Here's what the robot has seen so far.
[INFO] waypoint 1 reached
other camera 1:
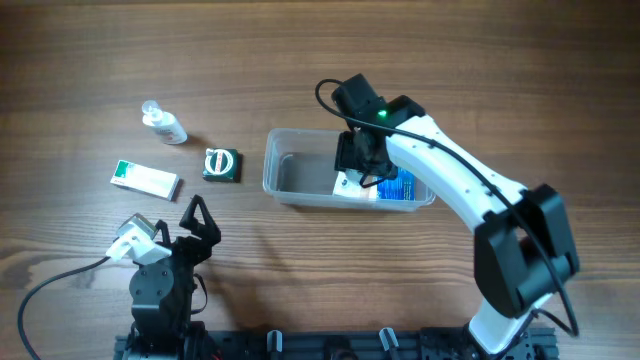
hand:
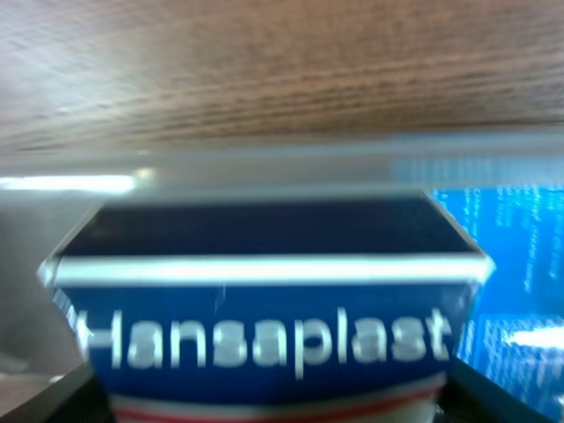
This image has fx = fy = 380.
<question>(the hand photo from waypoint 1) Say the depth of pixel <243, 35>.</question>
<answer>135 mm</answer>
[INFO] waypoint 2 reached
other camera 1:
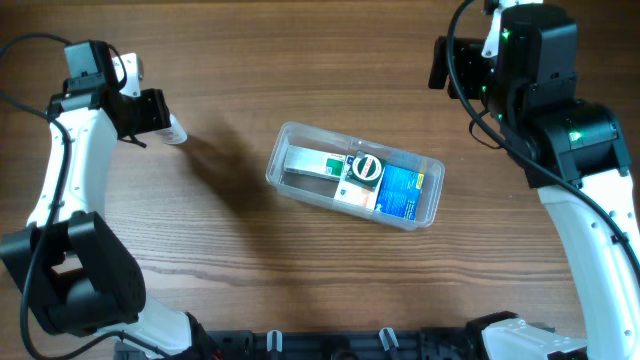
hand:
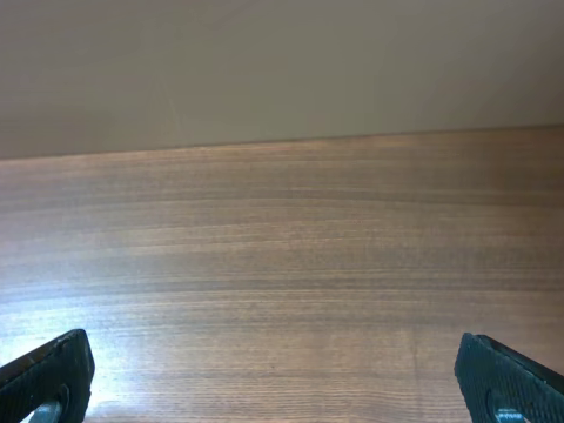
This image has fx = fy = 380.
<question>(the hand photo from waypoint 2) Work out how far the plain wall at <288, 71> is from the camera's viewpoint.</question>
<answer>470 mm</answer>
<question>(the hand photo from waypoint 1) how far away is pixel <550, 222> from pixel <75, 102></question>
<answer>187 mm</answer>
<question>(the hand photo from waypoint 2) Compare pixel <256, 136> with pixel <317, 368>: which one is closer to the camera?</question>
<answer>pixel <317, 368></answer>
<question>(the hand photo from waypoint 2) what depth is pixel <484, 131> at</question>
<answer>571 mm</answer>
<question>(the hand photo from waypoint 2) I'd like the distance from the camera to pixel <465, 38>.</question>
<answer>436 mm</answer>
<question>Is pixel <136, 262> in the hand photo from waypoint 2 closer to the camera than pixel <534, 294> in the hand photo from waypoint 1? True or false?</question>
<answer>false</answer>
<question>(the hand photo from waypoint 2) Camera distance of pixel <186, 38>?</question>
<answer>426 mm</answer>
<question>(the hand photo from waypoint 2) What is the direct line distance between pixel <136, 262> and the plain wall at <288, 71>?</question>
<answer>313 mm</answer>
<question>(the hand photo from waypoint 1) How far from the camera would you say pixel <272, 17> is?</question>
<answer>132 mm</answer>
